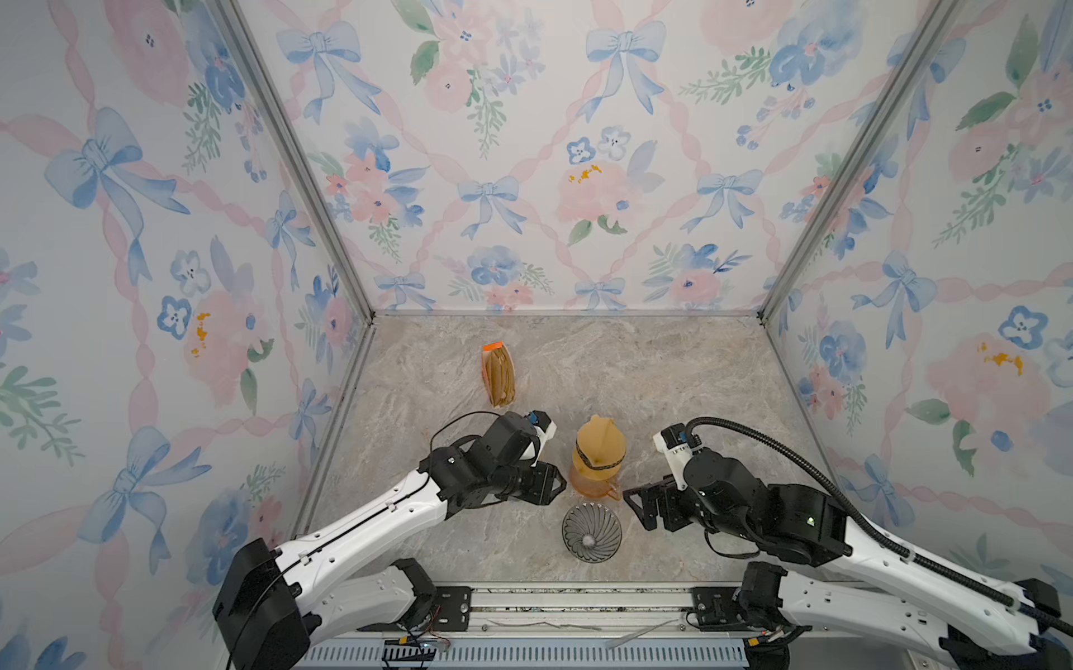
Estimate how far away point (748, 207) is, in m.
1.029
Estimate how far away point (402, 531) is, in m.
0.497
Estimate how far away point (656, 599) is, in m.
0.777
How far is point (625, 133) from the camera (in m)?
0.901
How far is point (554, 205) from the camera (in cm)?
102.8
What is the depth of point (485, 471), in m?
0.588
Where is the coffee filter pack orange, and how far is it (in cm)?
(497, 365), 101.6 cm
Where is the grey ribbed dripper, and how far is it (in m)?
(591, 532), 0.825 m
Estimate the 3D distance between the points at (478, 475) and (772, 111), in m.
0.924
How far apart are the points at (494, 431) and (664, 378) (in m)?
0.651
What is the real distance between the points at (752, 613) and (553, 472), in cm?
37.9
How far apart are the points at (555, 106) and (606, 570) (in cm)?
93.5
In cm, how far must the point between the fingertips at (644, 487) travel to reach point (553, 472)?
16.1
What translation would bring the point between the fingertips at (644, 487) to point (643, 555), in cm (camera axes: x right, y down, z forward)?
2.4, 16.8, 10.8
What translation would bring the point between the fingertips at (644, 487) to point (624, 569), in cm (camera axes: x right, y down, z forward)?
-1.7, 18.8, 9.2
